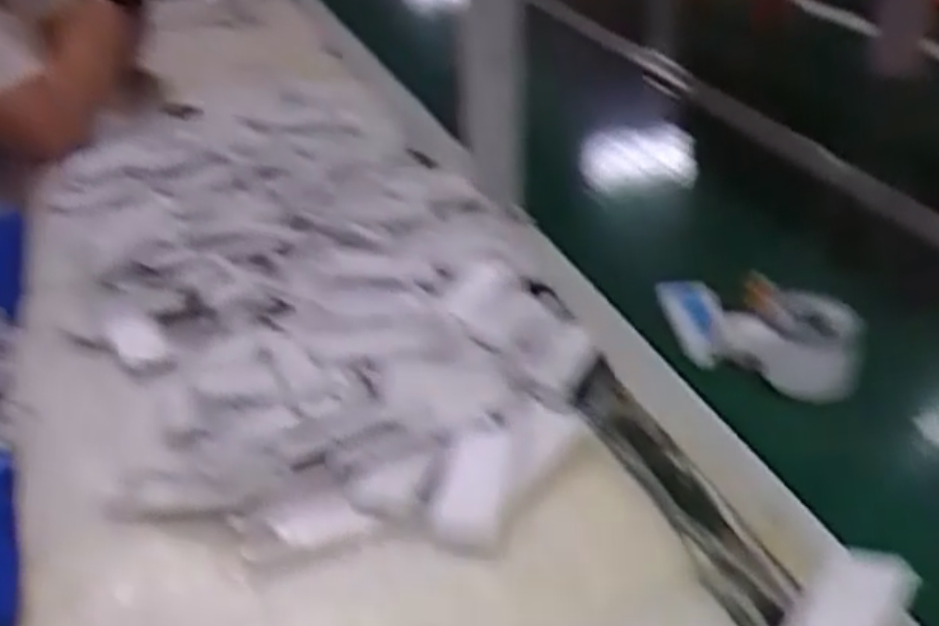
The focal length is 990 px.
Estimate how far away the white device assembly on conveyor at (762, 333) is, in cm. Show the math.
Opposite edges: (654, 291), (862, 361)
Real size ≈ 16.3 cm
Size in pixels = sqrt((862 - 654)^2 + (361 - 291)^2) = 219 px
Distance = focal length * real size / size in pixels = 990 * 16.3 / 219 = 73.7 cm
